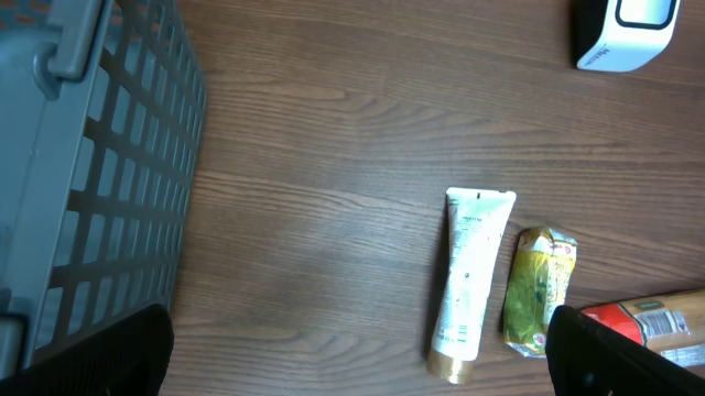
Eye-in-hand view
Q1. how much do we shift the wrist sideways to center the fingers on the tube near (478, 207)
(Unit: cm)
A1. 13.8 right

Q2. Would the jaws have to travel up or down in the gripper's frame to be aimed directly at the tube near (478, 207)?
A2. down

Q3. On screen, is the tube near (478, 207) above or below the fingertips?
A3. above

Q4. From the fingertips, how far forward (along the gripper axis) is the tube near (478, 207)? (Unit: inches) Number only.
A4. 11.1

